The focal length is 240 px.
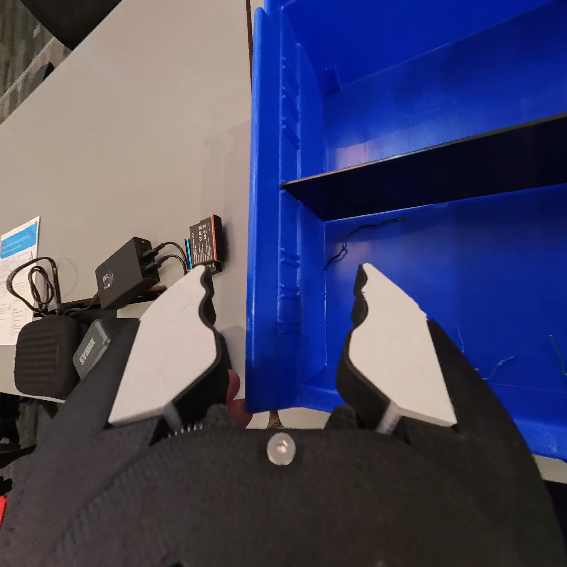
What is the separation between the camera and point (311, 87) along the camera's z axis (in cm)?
21.3

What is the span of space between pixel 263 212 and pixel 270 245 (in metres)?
0.020

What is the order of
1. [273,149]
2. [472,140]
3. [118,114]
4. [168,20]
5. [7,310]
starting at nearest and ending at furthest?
[472,140], [273,149], [168,20], [118,114], [7,310]

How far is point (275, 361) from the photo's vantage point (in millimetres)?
146

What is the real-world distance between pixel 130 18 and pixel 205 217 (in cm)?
45.3

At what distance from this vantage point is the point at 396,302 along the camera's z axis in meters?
0.095

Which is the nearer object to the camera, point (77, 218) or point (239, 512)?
point (239, 512)

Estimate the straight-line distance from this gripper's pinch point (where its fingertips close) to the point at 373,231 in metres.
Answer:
0.101

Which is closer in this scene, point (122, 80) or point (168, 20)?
point (168, 20)

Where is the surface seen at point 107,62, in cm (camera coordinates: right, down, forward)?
(-34.2, -42.7, 46.1)

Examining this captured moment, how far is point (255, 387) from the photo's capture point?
0.130 m

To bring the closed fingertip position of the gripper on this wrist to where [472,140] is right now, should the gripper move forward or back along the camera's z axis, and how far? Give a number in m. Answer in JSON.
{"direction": "back", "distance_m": 0.031}

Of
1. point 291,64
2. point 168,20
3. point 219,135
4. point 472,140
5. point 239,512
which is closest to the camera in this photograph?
point 239,512

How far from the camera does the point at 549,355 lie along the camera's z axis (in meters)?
0.146

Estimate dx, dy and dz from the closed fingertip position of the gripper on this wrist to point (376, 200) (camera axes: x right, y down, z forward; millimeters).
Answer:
(68, -50, 31)

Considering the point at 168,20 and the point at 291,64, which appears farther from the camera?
the point at 168,20

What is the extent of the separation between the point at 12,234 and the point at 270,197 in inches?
31.61

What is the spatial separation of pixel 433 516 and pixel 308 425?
0.198 meters

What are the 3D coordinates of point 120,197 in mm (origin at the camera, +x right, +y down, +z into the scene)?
(-273, -144, 399)

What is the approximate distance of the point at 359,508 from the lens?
41 millimetres

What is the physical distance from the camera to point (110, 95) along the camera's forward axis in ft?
1.452

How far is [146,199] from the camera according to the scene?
36.8cm

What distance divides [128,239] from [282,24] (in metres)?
0.344

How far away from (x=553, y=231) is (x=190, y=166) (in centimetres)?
37.3

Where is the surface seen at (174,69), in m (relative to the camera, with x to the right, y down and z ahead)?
(-0.168, -0.328, 0.366)

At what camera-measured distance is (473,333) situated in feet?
0.538

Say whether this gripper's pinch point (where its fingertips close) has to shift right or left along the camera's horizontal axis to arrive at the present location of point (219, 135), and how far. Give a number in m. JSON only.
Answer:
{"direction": "left", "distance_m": 0.084}
